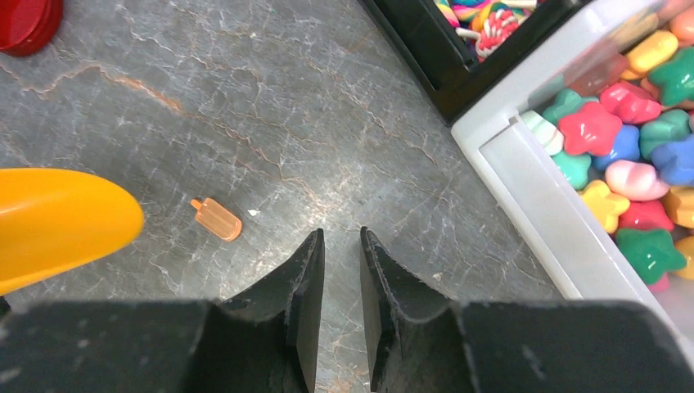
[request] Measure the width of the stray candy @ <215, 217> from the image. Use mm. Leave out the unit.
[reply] 16
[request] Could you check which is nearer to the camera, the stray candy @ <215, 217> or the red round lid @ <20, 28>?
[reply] stray candy
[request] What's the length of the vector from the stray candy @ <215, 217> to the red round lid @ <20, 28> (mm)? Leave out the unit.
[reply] 197
